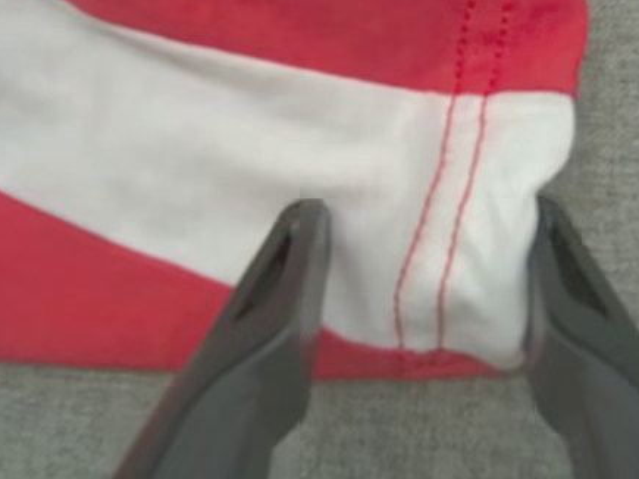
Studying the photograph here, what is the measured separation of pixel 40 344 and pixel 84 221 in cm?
2.1

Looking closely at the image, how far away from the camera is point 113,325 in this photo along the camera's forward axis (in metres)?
0.118

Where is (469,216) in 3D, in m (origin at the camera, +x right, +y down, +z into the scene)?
(0.020, -0.003, 0.097)

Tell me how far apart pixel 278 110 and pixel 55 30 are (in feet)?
0.130

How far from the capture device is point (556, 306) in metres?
0.080

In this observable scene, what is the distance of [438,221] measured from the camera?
99 mm

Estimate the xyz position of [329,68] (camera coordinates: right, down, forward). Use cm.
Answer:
(0.2, -2.6, 10.7)

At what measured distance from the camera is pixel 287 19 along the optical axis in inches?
4.17

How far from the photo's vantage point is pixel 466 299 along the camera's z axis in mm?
95

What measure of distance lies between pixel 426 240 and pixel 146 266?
45 millimetres

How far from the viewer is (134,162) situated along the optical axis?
0.375 ft

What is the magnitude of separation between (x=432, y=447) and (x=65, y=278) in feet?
0.206

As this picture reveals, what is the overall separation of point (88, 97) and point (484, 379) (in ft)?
0.241

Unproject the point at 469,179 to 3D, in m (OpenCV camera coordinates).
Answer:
(0.021, -0.008, 0.099)

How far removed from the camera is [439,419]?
0.338 feet

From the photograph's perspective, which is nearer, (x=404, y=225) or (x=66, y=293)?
(x=404, y=225)

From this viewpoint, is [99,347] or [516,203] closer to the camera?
[516,203]

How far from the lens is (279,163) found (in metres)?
0.107

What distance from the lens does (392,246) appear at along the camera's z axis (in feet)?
0.331
